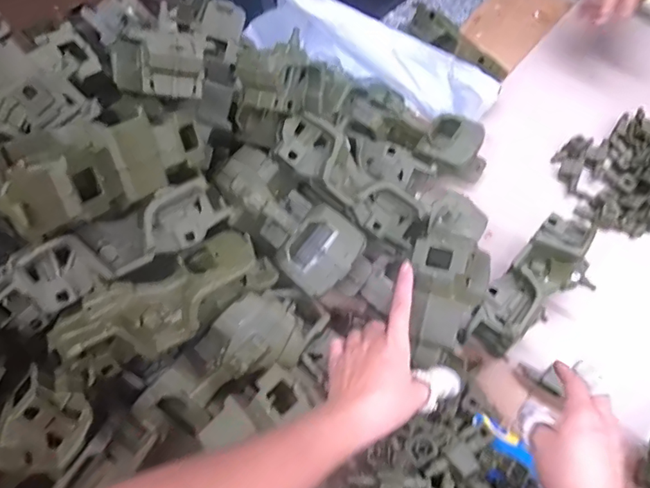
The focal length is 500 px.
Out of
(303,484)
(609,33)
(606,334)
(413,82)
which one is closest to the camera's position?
(303,484)

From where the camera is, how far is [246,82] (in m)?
0.473

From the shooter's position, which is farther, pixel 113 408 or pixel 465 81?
pixel 465 81

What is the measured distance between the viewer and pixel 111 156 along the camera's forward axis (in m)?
0.397

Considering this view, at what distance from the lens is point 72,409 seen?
38.3 centimetres

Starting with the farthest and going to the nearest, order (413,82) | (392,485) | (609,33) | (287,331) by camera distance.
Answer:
(609,33), (413,82), (287,331), (392,485)

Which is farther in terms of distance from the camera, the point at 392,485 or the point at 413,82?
the point at 413,82

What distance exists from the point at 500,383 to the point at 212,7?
1.673 ft

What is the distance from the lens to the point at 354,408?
353 mm

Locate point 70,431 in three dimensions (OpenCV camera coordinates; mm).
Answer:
(-195, 144, 386)

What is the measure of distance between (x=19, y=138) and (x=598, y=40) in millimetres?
801

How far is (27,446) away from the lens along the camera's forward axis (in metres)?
0.371

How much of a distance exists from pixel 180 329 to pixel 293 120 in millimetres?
226

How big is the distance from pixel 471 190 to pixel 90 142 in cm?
44.4

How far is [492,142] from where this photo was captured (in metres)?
0.682

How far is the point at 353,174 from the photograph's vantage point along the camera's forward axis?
1.780 ft

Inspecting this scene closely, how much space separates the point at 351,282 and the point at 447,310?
10.1 cm

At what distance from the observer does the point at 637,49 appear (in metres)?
0.776

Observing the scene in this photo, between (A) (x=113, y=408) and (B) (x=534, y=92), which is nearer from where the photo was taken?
(A) (x=113, y=408)

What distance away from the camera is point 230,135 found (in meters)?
0.572

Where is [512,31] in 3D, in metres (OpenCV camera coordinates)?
(0.296, -0.336, 0.793)

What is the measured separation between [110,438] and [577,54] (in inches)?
31.13

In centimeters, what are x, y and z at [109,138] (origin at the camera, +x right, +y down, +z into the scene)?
(-17.1, -8.4, 39.8)
